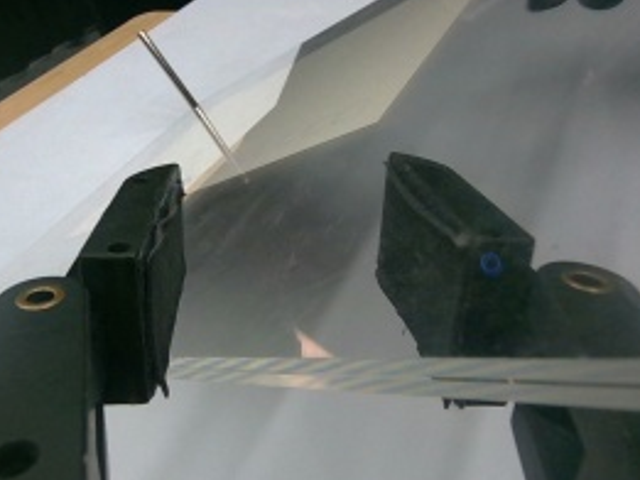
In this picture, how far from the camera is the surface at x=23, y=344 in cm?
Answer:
6.3 centimeters
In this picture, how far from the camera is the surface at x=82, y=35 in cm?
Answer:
229.4 centimeters
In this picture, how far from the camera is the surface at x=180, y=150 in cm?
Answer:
34.3 centimeters
